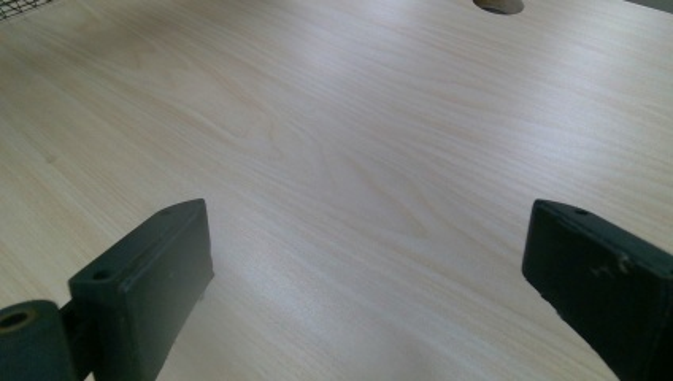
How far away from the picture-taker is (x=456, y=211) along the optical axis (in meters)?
0.188

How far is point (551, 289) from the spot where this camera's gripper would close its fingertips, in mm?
55

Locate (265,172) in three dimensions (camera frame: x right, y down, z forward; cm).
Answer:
(-4.1, -1.0, 20.2)

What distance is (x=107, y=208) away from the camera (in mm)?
185

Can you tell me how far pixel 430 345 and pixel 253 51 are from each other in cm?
24.1

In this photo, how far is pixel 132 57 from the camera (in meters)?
0.265

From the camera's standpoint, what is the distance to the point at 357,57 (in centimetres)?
26.9

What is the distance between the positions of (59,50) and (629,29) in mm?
475

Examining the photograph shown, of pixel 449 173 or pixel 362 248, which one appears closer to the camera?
pixel 362 248

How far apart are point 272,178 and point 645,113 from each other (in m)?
0.259

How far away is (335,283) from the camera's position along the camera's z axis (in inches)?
6.45

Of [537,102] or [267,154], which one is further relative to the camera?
[537,102]

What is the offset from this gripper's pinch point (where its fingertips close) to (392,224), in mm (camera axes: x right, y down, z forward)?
(21, 12, 71)

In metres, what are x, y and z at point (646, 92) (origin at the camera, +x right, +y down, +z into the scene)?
(0.228, -0.071, 0.252)

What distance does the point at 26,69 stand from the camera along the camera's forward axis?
0.831 feet

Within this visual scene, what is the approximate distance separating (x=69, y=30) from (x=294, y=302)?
30.1cm

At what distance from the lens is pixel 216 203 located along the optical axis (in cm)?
18.8

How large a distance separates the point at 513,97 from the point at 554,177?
0.072m

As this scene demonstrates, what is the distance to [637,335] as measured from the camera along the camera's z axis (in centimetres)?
6.3

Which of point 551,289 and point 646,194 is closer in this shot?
point 551,289

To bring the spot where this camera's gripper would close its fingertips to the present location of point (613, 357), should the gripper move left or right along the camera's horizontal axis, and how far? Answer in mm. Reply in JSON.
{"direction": "right", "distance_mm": 46}

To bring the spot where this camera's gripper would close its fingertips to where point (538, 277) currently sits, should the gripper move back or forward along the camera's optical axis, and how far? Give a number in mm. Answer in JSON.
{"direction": "back", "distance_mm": 25}

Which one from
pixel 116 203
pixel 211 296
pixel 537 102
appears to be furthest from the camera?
pixel 537 102

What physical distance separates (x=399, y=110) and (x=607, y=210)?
0.134 m

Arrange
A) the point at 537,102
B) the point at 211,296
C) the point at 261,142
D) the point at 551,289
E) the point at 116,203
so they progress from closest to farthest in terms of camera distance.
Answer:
the point at 551,289
the point at 211,296
the point at 116,203
the point at 261,142
the point at 537,102

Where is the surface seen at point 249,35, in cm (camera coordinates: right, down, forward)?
(-7.1, -12.8, 28.5)

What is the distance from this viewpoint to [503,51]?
0.278m
